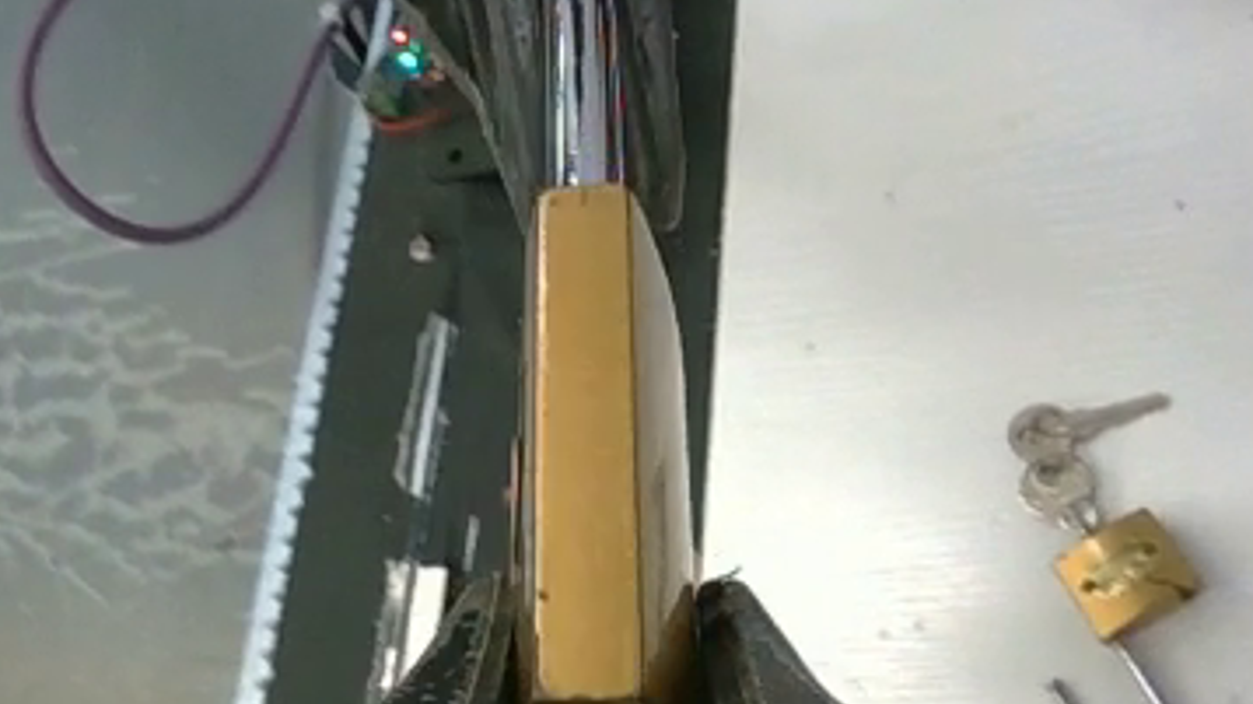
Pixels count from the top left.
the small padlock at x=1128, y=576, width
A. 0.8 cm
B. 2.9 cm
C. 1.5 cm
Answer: B
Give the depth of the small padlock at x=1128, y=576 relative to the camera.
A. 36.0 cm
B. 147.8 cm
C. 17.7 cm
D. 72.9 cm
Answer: A
